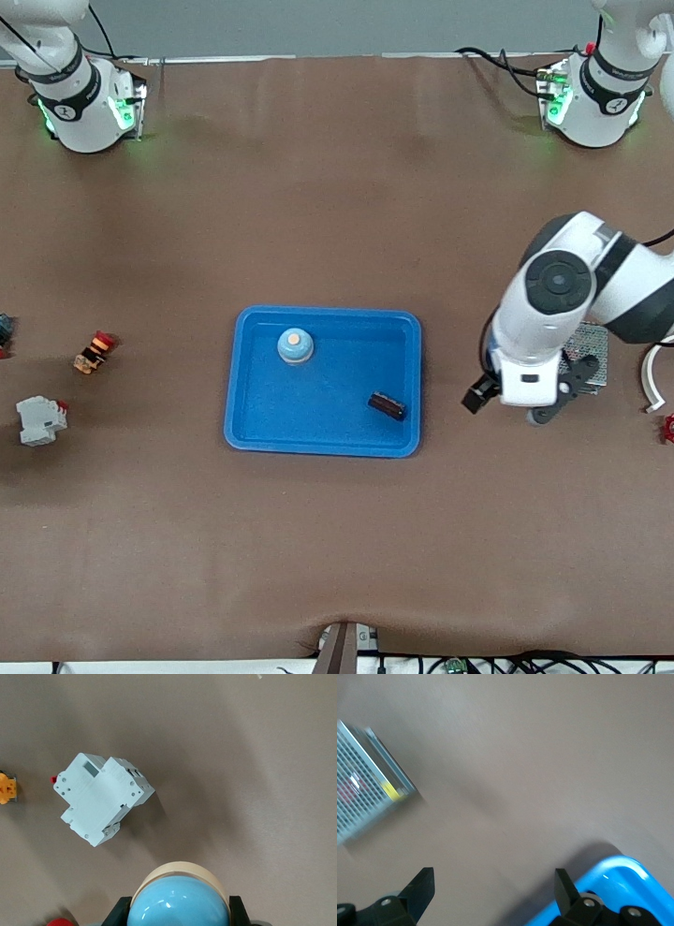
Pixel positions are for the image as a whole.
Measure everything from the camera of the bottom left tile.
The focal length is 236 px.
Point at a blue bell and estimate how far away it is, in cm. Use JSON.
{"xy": [179, 922], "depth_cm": 11.7}
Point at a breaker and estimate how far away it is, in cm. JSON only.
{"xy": [102, 798], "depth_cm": 20.8}
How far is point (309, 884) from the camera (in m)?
0.237
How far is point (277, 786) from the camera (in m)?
0.224
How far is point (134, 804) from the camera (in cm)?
21.0
